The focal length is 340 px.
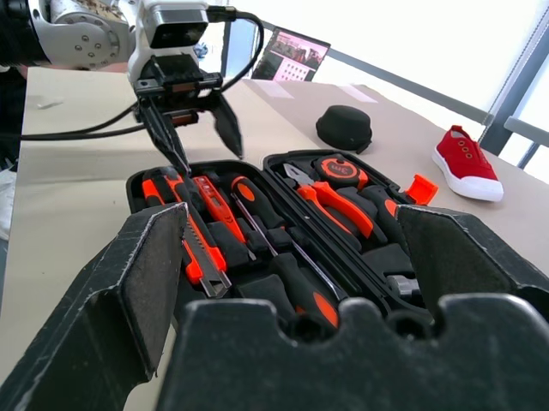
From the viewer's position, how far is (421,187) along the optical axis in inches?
15.40

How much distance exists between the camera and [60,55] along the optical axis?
28.9 centimetres

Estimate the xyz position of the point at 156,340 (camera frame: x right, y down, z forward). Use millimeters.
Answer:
(-24, 29, 71)

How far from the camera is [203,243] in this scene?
263mm

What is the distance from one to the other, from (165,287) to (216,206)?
237mm

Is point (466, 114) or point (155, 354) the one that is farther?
point (466, 114)

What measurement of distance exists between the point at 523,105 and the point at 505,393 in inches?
38.75

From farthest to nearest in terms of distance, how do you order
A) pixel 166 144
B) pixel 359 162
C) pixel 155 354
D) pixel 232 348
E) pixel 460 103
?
pixel 460 103 → pixel 359 162 → pixel 166 144 → pixel 155 354 → pixel 232 348

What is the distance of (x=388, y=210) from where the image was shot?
35.1 centimetres

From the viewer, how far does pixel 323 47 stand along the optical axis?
0.98 m

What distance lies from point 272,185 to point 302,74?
787 millimetres

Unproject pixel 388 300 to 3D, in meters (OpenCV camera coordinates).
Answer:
(0.088, 0.075, 0.255)

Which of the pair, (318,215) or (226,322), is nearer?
(226,322)

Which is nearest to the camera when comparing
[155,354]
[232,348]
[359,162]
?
[232,348]

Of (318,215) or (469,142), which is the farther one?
(469,142)

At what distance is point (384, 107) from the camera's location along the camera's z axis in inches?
31.47

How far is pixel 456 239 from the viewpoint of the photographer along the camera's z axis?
2.88 inches

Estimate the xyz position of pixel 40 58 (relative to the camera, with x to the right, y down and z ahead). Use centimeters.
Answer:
(-20.0, -12.5, 29.0)

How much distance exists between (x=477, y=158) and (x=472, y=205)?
8.0 cm

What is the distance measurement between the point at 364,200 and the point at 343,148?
0.20 metres

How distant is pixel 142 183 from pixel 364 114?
0.39 m

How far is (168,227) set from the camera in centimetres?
8.6

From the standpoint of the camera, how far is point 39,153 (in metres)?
0.36
